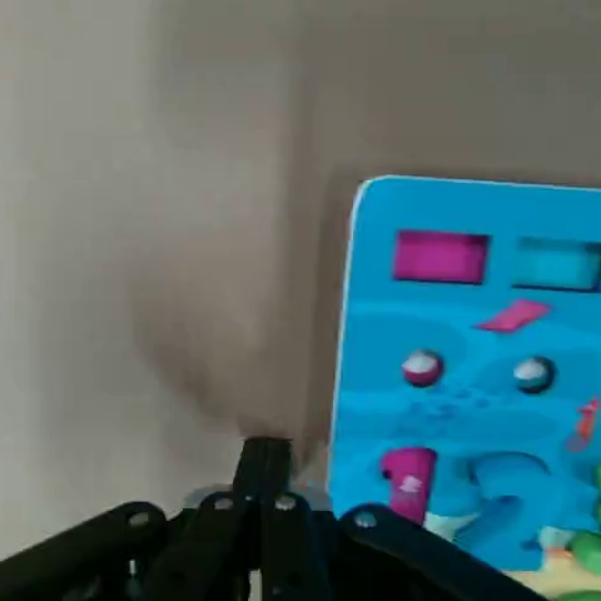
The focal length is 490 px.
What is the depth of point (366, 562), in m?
0.098
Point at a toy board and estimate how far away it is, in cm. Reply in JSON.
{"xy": [513, 395], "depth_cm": 14.3}
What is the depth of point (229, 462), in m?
0.158
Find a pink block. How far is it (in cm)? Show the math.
Pixel: (427, 256)
Edge pixels: (396, 254), (485, 259)
Size in the image = sqrt((485 - 396)**2 + (259 - 254)**2) = 89 px
Physical size ~ 2.4 cm
Depth = focal length * physical size / size in the image = 490 * 2.4 / 89 = 13.2 cm
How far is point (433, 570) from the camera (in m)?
0.086
